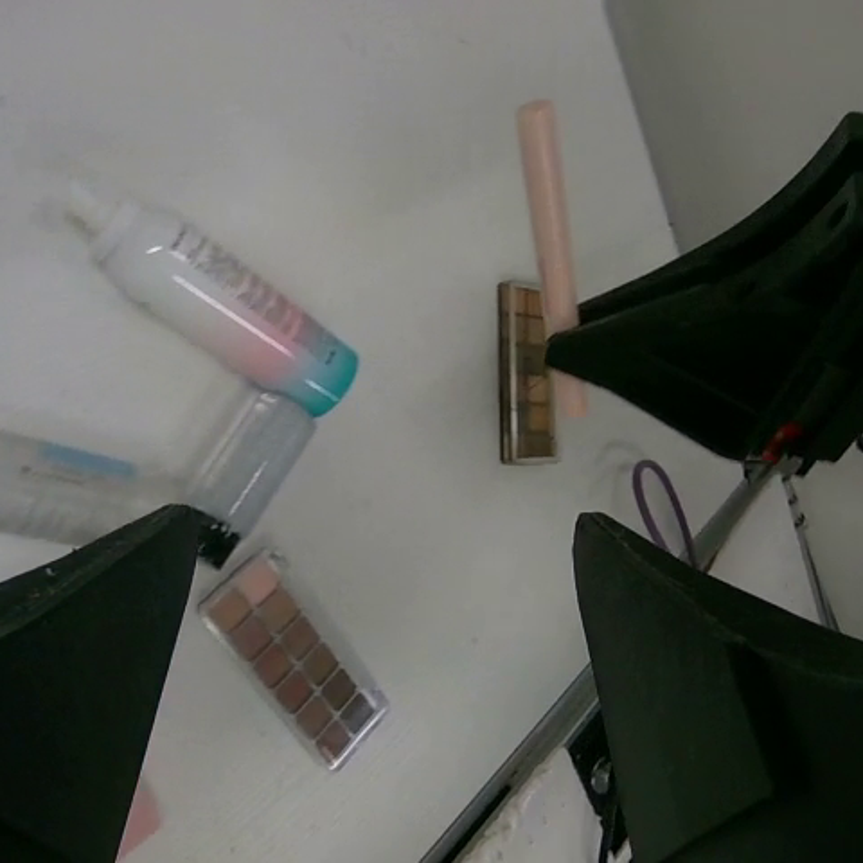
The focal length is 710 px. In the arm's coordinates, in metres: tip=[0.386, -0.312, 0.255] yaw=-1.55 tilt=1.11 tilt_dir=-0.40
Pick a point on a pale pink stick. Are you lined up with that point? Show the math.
Pale pink stick: at (534, 117)
Going straight down, the gripper lands at: (107, 508)
Gap right in the image: about 0.069 m
Gap up in the image: about 0.121 m
Image right, in the arm's axes = (cos(yaw), sin(yaw)) = (cos(-1.55), sin(-1.55)) = (0.021, -1.000)
Image up, in the arm's axes = (-sin(yaw), cos(yaw)) = (1.000, 0.021)
Move = gap right * image right + gap up * image up = 0.069 * (0.021, -1.000) + 0.121 * (1.000, 0.021) = (0.122, -0.066) m
Goal = tip + move = (0.386, -0.312) + (0.122, -0.066) = (0.508, -0.378) m
Distance to move = sqrt(0.122^2 + (-0.066)^2) = 0.139 m
Lined up (within 0.02 m)? 0.139 >= 0.02, so no
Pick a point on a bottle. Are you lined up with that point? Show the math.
Bottle: at (151, 252)
Going straight down, the gripper lands at: (107, 508)
Gap right in the image: about 0.012 m
Gap up in the image: about 0.112 m
Image right, in the arm's axes = (cos(yaw), sin(yaw)) = (cos(-1.55), sin(-1.55)) = (0.021, -1.000)
Image up, in the arm's axes = (-sin(yaw), cos(yaw)) = (1.000, 0.021)
Move = gap right * image right + gap up * image up = 0.012 * (0.021, -1.000) + 0.112 * (1.000, 0.021) = (0.112, -0.010) m
Goal = tip + move = (0.386, -0.312) + (0.112, -0.010) = (0.498, -0.322) m
Distance to move = sqrt(0.112^2 + (-0.010)^2) = 0.112 m
Lined up (within 0.02 m)? 0.112 >= 0.02, so no
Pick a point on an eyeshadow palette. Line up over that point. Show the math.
Eyeshadow palette: at (311, 678)
Going straight down, the gripper lands at: (107, 508)
Gap right in the image: about 0.124 m
Gap up in the image: about -0.096 m
Image right, in the arm's axes = (cos(yaw), sin(yaw)) = (cos(-1.55), sin(-1.55)) = (0.021, -1.000)
Image up, in the arm's axes = (-sin(yaw), cos(yaw)) = (1.000, 0.021)
Move = gap right * image right + gap up * image up = 0.124 * (0.021, -1.000) + (-0.096) * (1.000, 0.021) = (-0.093, -0.126) m
Goal = tip + move = (0.386, -0.312) + (-0.093, -0.126) = (0.293, -0.438) m
Distance to move = sqrt((-0.093)^2 + (-0.126)^2) = 0.157 m
Lined up to begin with (within 0.02 m)? 0.157 >= 0.02, so no
